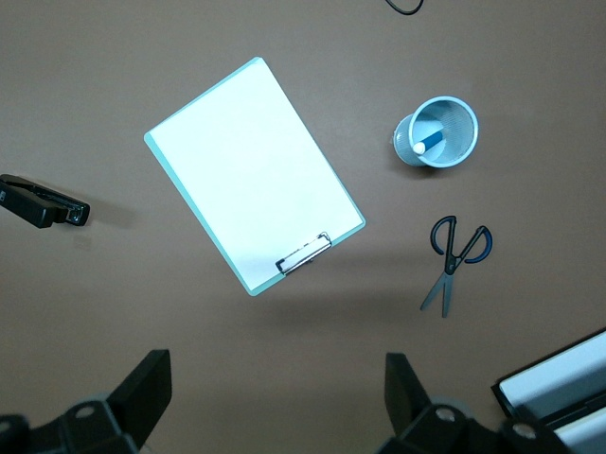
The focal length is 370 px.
1. how far away is the cup at (465, 115) from the camera in this shot
Answer in millimeters. Digits only.
473
2. Length of the straight line joining the marker at (432, 144) and the cup at (465, 115) in millimeters? Digits only.
72
3. I'd like the distance from the camera to the spot at pixel (21, 303). Answer in millimeters. Digits only.
609
4. is the marker at (432, 144) further away than 990 millimetres from cam
Yes or no?
No.
5. So is the spot at pixel (399, 312) further from the camera than 1500 millimetres, would you say? Yes or no?
No.
